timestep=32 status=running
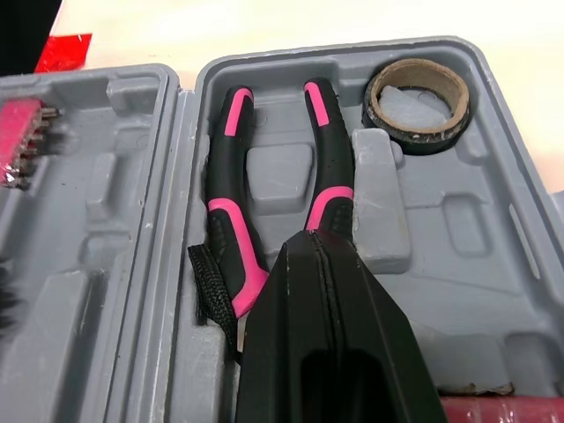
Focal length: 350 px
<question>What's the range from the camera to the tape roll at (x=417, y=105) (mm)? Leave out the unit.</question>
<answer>135</answer>
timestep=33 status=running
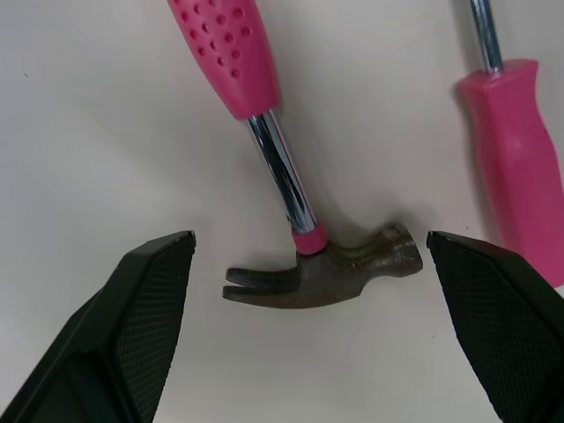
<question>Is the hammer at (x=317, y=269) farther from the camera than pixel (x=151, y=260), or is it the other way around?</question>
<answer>hammer at (x=317, y=269)</answer>
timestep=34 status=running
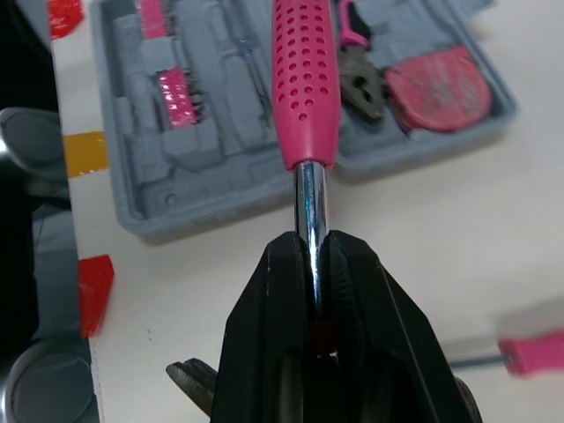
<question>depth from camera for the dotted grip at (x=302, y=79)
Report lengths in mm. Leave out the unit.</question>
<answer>105</answer>
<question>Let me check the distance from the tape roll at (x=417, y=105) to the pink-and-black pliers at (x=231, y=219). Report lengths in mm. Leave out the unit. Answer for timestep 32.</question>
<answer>86</answer>
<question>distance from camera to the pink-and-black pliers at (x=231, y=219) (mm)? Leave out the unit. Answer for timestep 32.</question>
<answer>112</answer>
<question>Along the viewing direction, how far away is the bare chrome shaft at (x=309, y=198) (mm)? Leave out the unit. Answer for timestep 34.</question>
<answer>97</answer>
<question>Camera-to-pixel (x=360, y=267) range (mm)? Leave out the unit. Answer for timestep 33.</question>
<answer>119</answer>
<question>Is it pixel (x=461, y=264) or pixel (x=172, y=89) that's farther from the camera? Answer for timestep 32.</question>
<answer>pixel (x=172, y=89)</answer>
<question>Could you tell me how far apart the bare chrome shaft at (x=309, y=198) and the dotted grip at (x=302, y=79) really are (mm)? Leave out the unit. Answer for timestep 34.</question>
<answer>37</answer>
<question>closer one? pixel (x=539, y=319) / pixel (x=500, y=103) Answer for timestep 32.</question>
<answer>pixel (x=539, y=319)</answer>
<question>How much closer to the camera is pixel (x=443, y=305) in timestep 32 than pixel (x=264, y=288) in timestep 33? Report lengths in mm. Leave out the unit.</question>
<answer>25</answer>
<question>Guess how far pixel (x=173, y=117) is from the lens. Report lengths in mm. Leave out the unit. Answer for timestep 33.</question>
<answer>104</answer>
